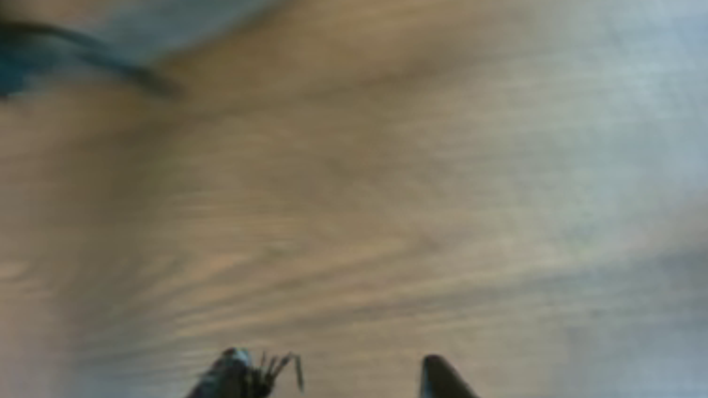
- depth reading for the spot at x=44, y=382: 20 inches
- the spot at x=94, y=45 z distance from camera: 17 inches
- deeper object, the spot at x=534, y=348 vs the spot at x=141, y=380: The spot at x=141, y=380
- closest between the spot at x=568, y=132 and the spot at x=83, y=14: The spot at x=568, y=132
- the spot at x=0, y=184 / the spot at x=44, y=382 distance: 7 inches
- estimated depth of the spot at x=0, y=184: 20 inches
